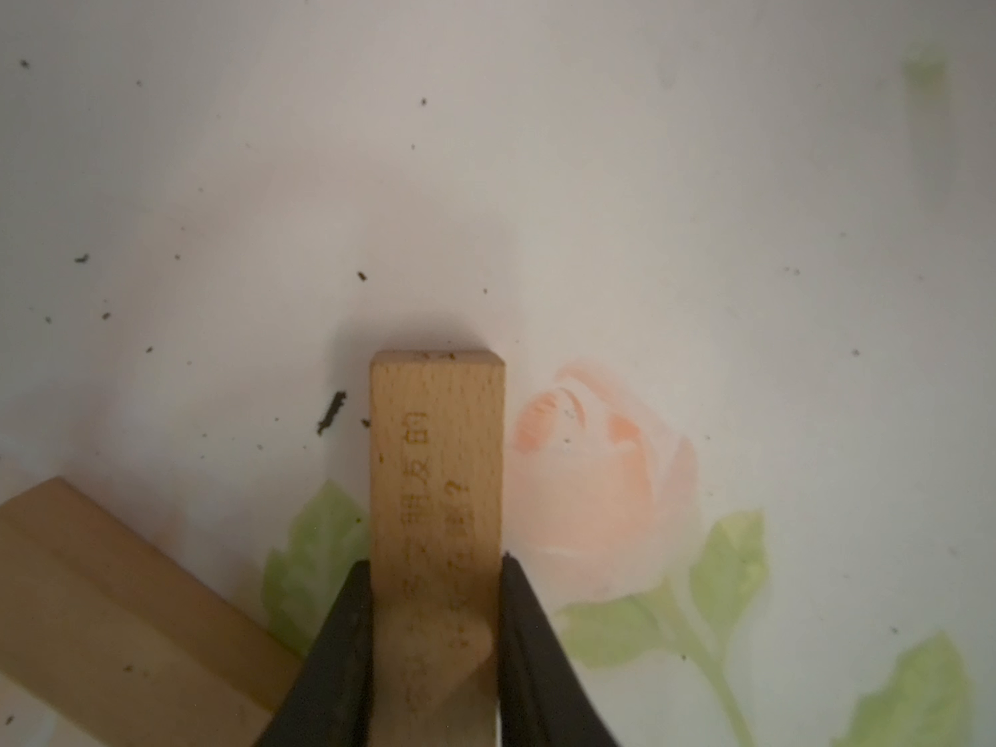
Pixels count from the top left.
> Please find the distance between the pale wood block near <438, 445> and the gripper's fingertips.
~0.036m.
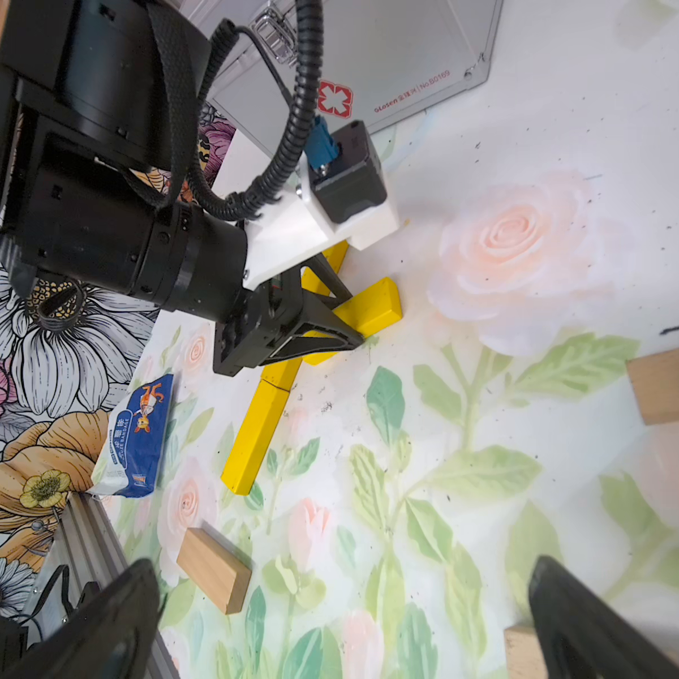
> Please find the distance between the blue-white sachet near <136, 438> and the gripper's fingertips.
~0.439m.
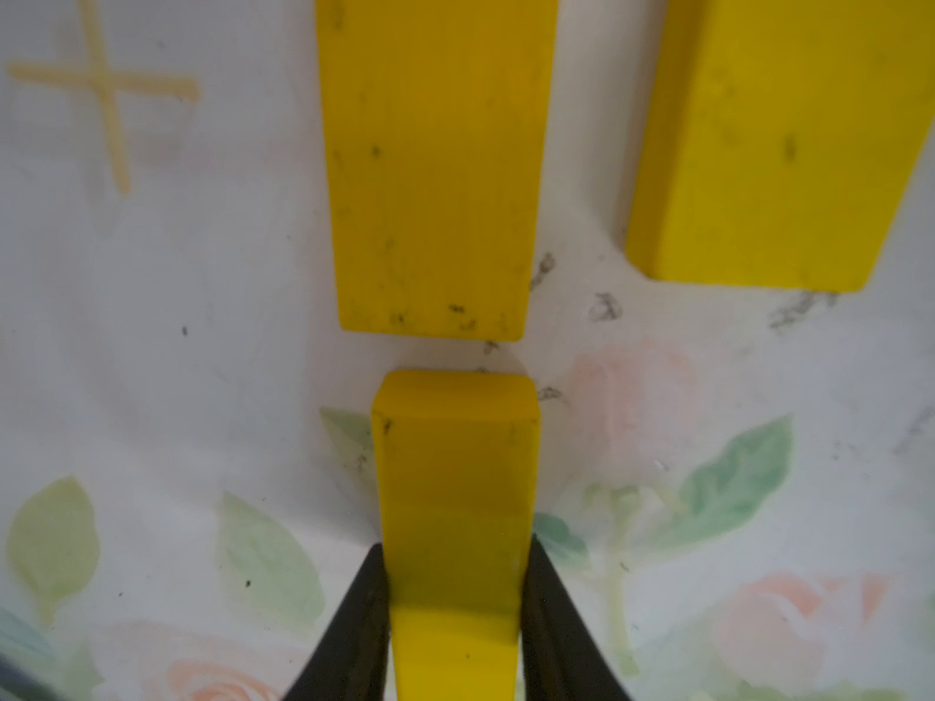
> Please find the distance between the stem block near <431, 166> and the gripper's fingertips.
~0.084m.
